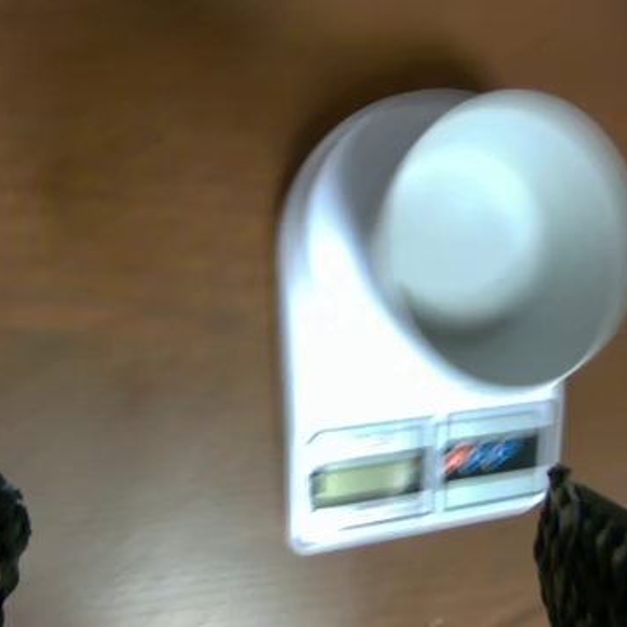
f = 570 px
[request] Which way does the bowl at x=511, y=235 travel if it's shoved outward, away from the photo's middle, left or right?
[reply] right
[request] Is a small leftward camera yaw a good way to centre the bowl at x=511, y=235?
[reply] no
